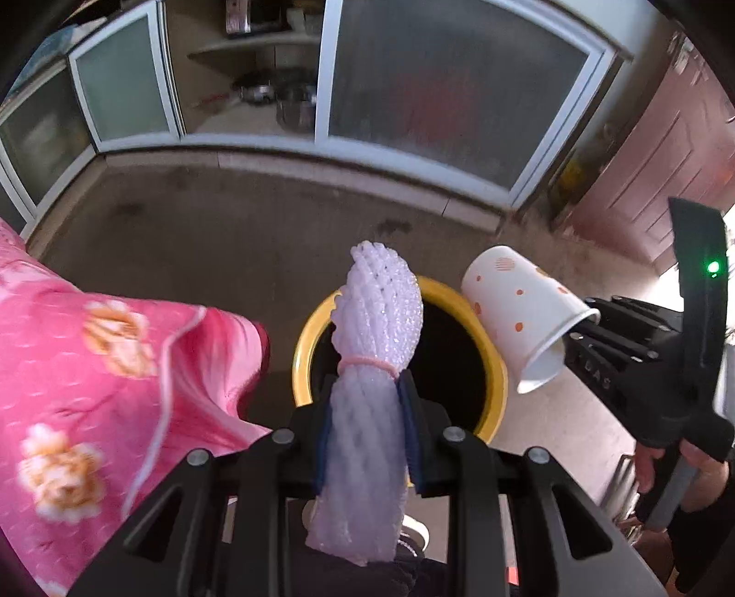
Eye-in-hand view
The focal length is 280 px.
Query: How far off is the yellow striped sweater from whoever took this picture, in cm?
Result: not visible
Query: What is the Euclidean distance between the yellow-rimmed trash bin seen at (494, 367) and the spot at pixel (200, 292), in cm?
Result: 65.5 centimetres
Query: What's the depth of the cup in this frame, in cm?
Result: 14.8 centimetres
